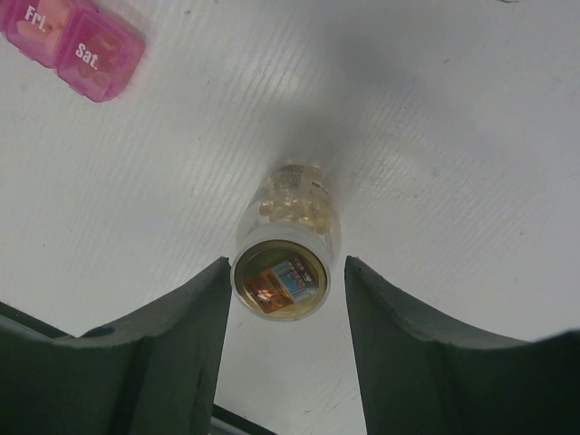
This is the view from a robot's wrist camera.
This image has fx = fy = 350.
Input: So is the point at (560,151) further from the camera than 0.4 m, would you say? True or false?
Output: false
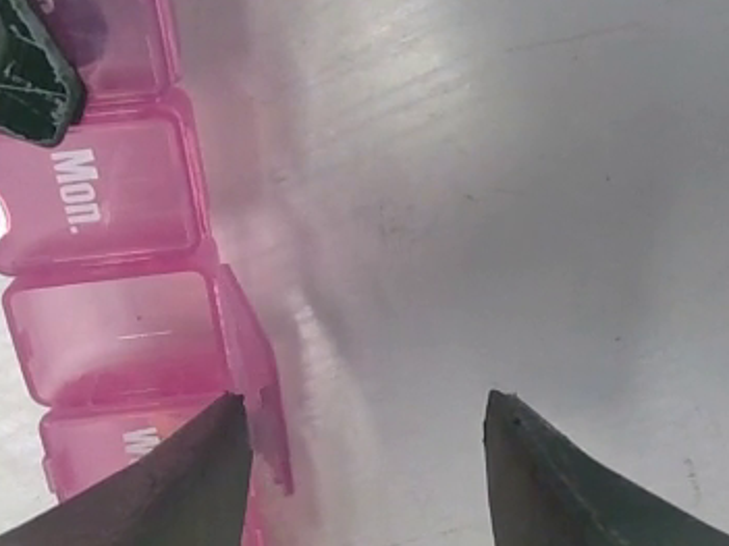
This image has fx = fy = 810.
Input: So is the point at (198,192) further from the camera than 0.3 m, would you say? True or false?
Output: false
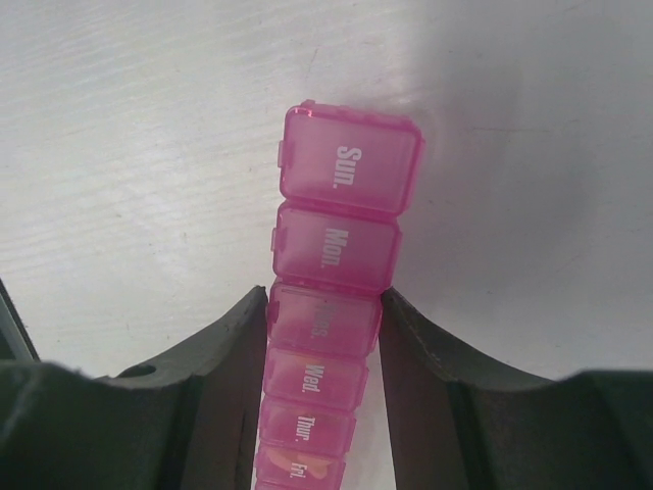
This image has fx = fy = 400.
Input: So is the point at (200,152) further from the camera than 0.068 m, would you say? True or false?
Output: true
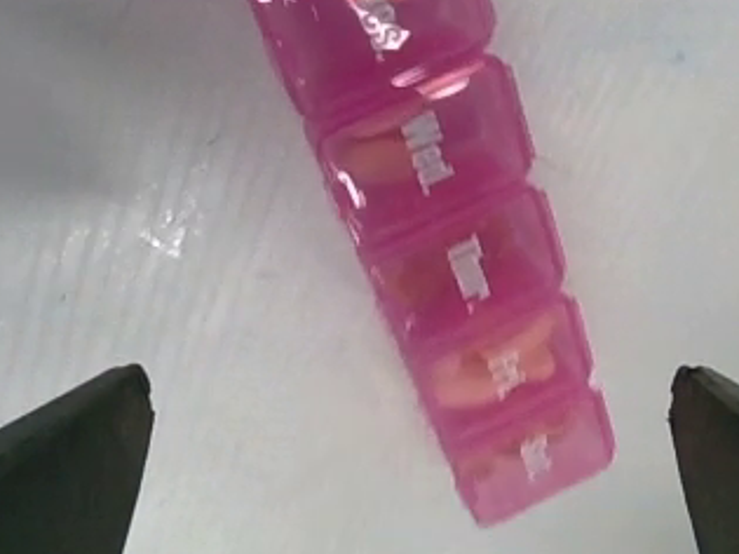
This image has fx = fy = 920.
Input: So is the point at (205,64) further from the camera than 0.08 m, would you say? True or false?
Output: true
